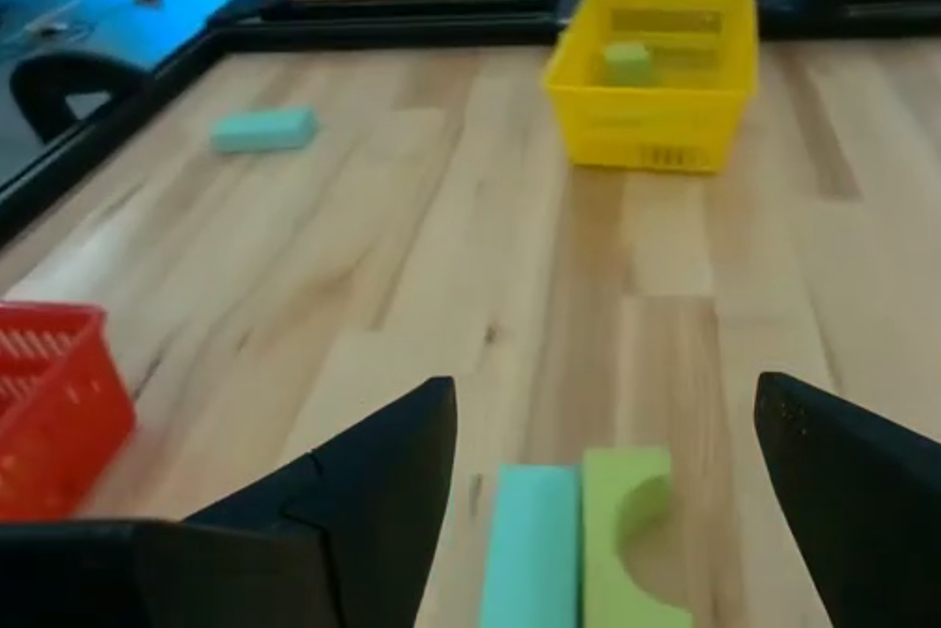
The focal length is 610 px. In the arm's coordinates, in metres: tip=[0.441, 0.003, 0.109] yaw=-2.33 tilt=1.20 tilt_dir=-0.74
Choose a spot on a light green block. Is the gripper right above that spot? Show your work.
Light green block: at (622, 524)
Spot straight below the gripper: (603, 598)
Error right in the image: about 0.007 m
Error up in the image: about 0.023 m
Image right, in the arm's axes = (cos(yaw), sin(yaw)) = (cos(-2.33), sin(-2.33)) = (-0.688, -0.725)
Image up, in the arm's axes = (-sin(yaw), cos(yaw)) = (0.725, -0.688)
Move = error right * image right + error up * image up = 0.007 * (-0.688, -0.725) + 0.023 * (0.725, -0.688) = (0.012, -0.021) m
Goal = tip + move = (0.441, 0.003) + (0.012, -0.021) = (0.453, -0.018) m
Distance to move = sqrt(0.012^2 + (-0.021)^2) = 0.024 m
Lined up (within 0.02 m)? 0.024 >= 0.02, so no
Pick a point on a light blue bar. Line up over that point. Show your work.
Light blue bar: at (529, 544)
Spot straight below the gripper: (603, 598)
Error right in the image: about -0.022 m
Error up in the image: about 0.022 m
Image right, in the arm's axes = (cos(yaw), sin(yaw)) = (cos(-2.33), sin(-2.33)) = (-0.688, -0.725)
Image up, in the arm's axes = (-sin(yaw), cos(yaw)) = (0.725, -0.688)
Move = error right * image right + error up * image up = -0.022 * (-0.688, -0.725) + 0.022 * (0.725, -0.688) = (0.031, 0.001) m
Goal = tip + move = (0.441, 0.003) + (0.031, 0.001) = (0.472, 0.004) m
Distance to move = sqrt(0.031^2 + 0.001^2) = 0.031 m
Lined up already (within 0.02 m)? 0.031 >= 0.02, so no
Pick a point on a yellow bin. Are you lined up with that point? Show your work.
Yellow bin: at (656, 49)
Spot straight below the gripper: (603, 598)
Error right in the image: about 0.065 m
Error up in the image: about 0.382 m
Image right, in the arm's axes = (cos(yaw), sin(yaw)) = (cos(-2.33), sin(-2.33)) = (-0.688, -0.725)
Image up, in the arm's axes = (-sin(yaw), cos(yaw)) = (0.725, -0.688)
Move = error right * image right + error up * image up = 0.065 * (-0.688, -0.725) + 0.382 * (0.725, -0.688) = (0.232, -0.310) m
Goal = tip + move = (0.441, 0.003) + (0.232, -0.310) = (0.673, -0.307) m
Distance to move = sqrt(0.232^2 + (-0.310)^2) = 0.387 m
Lined up (within 0.02 m)? 0.387 >= 0.02, so no
